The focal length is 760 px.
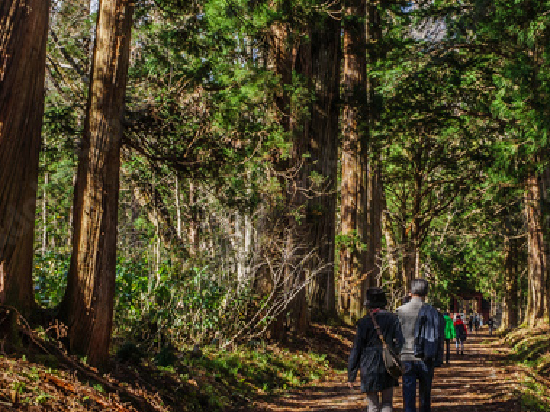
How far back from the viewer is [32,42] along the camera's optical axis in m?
7.98

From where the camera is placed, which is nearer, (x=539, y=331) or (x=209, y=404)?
(x=209, y=404)

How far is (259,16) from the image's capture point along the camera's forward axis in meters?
13.4

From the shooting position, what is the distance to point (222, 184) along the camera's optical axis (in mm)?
11987

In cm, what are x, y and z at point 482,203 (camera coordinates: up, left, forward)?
(7, -752, 2662)

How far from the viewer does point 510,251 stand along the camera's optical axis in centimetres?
3882

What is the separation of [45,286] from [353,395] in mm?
5293

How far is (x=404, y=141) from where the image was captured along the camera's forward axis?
88.5ft

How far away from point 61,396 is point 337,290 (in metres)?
15.4

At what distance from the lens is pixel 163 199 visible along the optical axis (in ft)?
46.7

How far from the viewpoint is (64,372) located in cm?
795

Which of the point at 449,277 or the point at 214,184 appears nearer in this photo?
the point at 214,184

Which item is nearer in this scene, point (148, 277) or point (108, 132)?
point (108, 132)

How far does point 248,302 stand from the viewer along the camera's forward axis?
46.5ft

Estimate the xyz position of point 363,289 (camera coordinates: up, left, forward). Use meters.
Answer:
(-2.37, -2.59, 21.70)

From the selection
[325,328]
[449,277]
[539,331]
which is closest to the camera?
[325,328]

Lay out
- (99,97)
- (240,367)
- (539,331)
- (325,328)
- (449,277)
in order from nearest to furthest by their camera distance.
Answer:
1. (99,97)
2. (240,367)
3. (325,328)
4. (539,331)
5. (449,277)

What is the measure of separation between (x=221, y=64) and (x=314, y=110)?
8.93ft

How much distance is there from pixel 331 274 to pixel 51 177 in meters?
7.59

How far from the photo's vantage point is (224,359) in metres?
12.3

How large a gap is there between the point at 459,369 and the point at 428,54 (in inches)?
303

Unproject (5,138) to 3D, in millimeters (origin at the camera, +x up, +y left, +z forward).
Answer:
(676, 2575, 7801)

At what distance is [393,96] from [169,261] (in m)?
9.30
